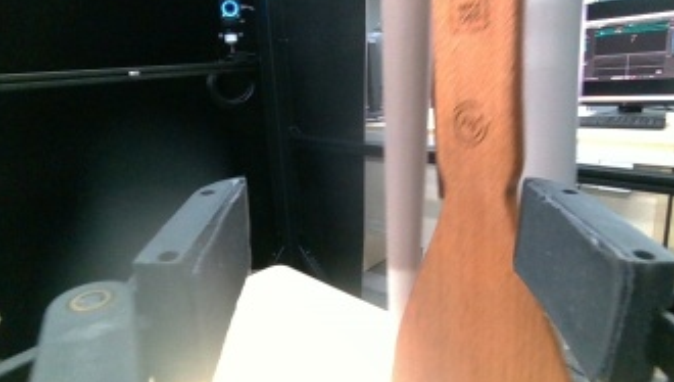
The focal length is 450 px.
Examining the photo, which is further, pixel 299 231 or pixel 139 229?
pixel 299 231

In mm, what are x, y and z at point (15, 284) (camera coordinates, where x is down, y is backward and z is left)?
(259, -1235, 885)

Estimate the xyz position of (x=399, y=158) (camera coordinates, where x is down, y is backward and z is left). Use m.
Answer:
(-0.011, -0.148, -0.021)

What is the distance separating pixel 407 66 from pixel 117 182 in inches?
56.51

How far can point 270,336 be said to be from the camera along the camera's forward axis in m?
0.62

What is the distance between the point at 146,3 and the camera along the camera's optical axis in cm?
136.0

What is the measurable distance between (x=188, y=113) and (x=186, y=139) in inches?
3.60

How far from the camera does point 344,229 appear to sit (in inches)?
63.14

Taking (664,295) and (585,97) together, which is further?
(585,97)

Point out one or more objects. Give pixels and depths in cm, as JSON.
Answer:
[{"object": "spatula", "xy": [474, 242], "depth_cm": 14.1}]

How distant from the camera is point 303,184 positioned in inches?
66.66

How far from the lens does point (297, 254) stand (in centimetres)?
176.9

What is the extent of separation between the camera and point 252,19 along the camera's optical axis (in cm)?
157.2

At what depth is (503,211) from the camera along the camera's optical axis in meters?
0.14

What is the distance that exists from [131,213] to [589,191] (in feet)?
4.69

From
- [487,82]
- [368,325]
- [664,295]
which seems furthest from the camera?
[368,325]

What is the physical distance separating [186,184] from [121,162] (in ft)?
0.78

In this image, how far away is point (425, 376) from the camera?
6.32 inches
